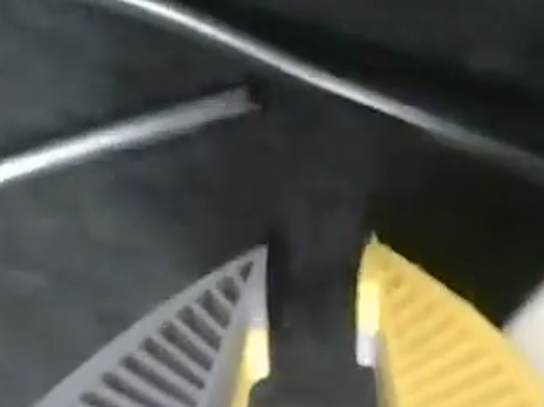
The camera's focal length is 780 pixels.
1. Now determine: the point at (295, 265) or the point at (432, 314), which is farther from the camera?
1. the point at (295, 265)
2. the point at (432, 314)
1
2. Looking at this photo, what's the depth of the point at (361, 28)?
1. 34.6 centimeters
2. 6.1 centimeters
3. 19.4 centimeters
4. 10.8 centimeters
4
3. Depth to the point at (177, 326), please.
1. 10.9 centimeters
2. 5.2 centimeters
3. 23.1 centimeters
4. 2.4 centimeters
1
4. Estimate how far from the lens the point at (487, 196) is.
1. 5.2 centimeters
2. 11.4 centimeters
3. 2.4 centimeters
2
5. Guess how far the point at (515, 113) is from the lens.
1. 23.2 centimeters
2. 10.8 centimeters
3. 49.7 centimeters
2
